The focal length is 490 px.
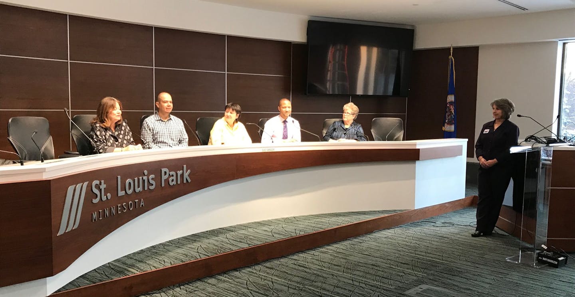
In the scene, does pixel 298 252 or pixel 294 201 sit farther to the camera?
pixel 294 201

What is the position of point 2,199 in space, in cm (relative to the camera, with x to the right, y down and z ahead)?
(-144, 26, 245)

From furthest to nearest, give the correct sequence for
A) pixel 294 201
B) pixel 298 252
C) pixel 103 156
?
pixel 294 201, pixel 298 252, pixel 103 156

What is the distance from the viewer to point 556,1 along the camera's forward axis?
656cm

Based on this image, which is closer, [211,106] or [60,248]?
[60,248]

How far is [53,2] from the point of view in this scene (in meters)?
5.48

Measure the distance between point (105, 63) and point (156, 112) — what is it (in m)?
0.95

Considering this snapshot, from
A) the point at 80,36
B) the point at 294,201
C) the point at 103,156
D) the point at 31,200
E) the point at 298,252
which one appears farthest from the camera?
the point at 80,36

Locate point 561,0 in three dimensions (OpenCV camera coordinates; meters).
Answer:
(3.65, -1.98, 6.46)

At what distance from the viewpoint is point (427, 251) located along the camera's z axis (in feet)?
13.4

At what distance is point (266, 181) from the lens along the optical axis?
4.68 meters

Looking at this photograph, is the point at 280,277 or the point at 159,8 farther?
the point at 159,8

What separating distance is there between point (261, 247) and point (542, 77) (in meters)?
5.85

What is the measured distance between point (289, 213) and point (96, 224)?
2.24 m

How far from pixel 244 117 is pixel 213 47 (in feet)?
3.85

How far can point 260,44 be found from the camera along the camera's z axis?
772 cm

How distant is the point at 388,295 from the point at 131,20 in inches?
189

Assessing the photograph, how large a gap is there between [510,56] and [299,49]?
3.41m

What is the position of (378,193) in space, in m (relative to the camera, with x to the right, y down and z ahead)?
(0.99, 0.50, 5.30)

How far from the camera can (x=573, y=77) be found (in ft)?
24.1

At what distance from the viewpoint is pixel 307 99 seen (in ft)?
27.3

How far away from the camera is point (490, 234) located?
4.72 metres

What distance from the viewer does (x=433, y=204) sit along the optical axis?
5.59 m
